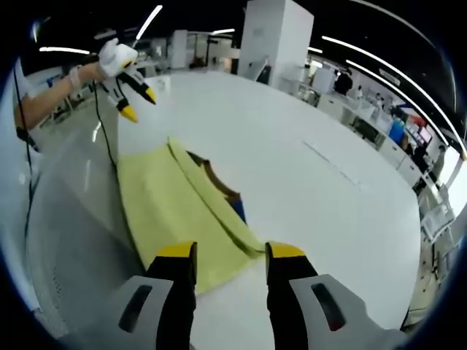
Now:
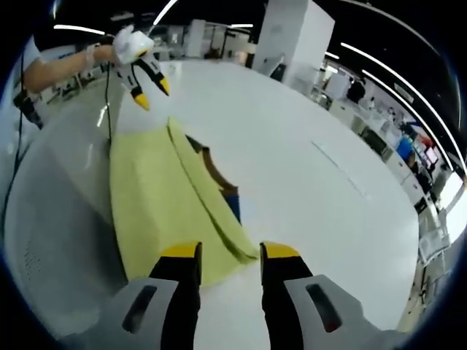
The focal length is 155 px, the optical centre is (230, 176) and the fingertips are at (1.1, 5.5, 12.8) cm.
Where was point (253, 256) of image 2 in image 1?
[262, 252]
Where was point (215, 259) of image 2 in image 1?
[229, 258]
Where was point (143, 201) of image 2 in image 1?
[158, 216]
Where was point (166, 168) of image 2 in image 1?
[173, 184]
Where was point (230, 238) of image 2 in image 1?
[241, 238]
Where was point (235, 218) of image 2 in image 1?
[242, 221]
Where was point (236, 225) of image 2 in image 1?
[243, 227]
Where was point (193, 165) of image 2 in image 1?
[197, 178]
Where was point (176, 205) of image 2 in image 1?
[189, 215]
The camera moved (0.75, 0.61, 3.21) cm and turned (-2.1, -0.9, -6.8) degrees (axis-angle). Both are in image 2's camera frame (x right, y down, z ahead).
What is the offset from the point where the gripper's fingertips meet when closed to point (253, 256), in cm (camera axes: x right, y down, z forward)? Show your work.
Same point in image 1: (262, 252)
Lens distortion: small
With the camera's turn undone = (262, 252) rotated by (2.1, 0.9, 6.8) degrees = (255, 249)
Parallax in y = 249 - 256 = -7 px, too small to triangulate
Depth by eye ≈ 18.7 cm
Right of the camera ≈ 3.1 cm
Down from the camera ≈ 10.9 cm
From the fingertips = (right, down, depth) - fingertips = (3.1, 10.9, 18.7) - (1.1, 5.5, 12.8) = (2.0, 5.4, 5.9) cm
Would closing now pinch that exact spot? no
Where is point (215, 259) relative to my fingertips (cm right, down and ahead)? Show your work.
Same point in image 1: (229, 258)
Lens distortion: too large to triangulate
Depth by eye ≈ 18.1 cm
Right of the camera ≈ -2.0 cm
Down from the camera ≈ 10.9 cm
From the fingertips = (right, down, depth) - fingertips = (-2.0, 10.9, 18.1) - (1.1, 5.5, 12.8) = (-3.1, 5.4, 5.3) cm
Would closing now pinch that exact spot? no
